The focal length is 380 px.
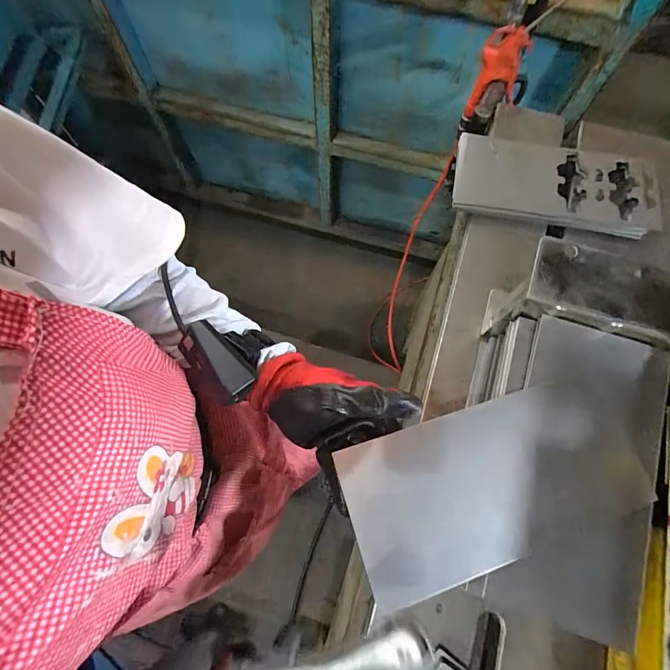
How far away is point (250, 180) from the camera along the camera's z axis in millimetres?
1445

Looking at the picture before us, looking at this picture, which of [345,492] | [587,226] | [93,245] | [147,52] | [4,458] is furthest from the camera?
[147,52]

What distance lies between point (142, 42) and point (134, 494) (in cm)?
127.4

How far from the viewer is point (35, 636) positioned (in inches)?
6.33

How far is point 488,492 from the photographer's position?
0.996ft

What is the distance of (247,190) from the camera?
59.03 inches

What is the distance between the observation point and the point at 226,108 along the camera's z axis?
1.11 meters

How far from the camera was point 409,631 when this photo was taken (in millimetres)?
196

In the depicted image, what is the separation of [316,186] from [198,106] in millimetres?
448

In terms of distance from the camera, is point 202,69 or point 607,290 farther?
point 202,69

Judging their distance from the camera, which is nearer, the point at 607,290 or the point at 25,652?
the point at 25,652

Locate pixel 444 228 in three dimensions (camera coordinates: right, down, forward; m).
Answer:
(0.406, -0.394, 1.392)

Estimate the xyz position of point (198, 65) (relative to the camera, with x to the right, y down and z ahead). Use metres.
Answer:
(-0.384, -0.756, 1.052)

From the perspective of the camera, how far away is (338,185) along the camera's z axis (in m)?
1.33

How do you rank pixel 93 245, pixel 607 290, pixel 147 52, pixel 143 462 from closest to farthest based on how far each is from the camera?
pixel 143 462 → pixel 93 245 → pixel 607 290 → pixel 147 52

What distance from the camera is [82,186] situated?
0.23m

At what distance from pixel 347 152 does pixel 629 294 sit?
97.1 cm

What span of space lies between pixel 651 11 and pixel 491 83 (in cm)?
33.1

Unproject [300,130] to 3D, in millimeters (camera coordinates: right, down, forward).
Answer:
(-103, -614, 1125)

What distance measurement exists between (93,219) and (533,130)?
0.59 m

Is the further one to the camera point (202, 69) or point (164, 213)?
point (202, 69)

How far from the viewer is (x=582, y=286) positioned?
0.35 m

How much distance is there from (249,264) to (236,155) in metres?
0.39
